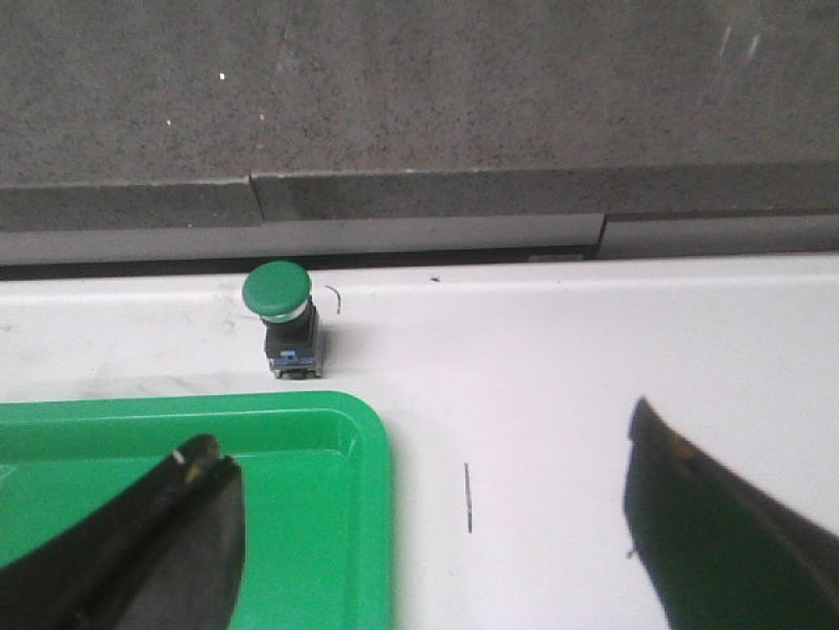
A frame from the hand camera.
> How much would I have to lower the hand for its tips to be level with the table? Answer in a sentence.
The tips are 9.4 inches up.
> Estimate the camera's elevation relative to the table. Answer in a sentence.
The camera is at 13.7 inches.
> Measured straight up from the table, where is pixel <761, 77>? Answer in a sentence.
Its height is 3.7 inches.
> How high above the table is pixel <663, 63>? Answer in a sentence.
Its height is 3.7 inches.
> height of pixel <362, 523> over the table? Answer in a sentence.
It's 1.1 inches up.
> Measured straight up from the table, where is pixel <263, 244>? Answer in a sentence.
It's 0.8 inches up.
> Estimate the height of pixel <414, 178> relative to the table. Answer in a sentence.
It's 3.5 inches up.
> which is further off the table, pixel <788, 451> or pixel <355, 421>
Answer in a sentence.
It's pixel <355, 421>.
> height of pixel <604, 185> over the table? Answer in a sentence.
Its height is 3.1 inches.
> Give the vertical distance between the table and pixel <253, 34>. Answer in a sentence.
It's 3.6 inches up.
